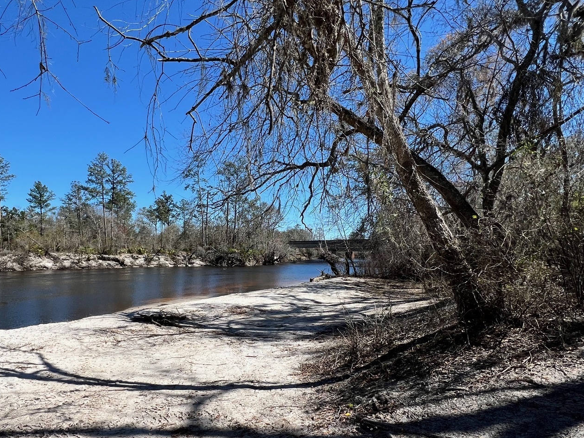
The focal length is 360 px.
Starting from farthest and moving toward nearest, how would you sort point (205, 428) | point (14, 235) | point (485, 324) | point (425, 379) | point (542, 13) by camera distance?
point (14, 235) → point (542, 13) → point (485, 324) → point (425, 379) → point (205, 428)

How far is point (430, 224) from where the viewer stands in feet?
12.9

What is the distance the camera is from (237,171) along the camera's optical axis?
13.0ft

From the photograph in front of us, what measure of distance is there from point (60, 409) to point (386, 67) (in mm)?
4423

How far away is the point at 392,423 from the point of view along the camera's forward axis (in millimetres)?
2643

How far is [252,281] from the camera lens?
2264 cm

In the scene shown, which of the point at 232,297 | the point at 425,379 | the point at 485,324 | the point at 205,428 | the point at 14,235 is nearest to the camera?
the point at 205,428

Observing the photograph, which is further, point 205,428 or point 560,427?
point 205,428

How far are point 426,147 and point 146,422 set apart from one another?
5761 millimetres

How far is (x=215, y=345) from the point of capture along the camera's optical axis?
554cm

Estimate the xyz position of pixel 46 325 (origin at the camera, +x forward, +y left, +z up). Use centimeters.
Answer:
(673, 522, -226)

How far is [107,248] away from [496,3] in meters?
44.3

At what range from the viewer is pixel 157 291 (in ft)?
60.7

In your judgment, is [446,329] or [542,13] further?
[542,13]

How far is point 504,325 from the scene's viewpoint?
12.5 ft

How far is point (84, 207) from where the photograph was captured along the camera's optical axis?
47916mm

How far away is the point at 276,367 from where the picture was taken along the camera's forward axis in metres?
4.48

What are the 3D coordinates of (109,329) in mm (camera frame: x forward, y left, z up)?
(6463, 3625, -2198)

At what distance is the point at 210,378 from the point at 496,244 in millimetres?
3290

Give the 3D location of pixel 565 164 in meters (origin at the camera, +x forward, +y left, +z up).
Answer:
(3.90, -2.43, 0.44)

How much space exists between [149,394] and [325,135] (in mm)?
3109

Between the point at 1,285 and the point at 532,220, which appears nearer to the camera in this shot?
the point at 532,220

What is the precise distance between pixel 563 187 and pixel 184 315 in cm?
676
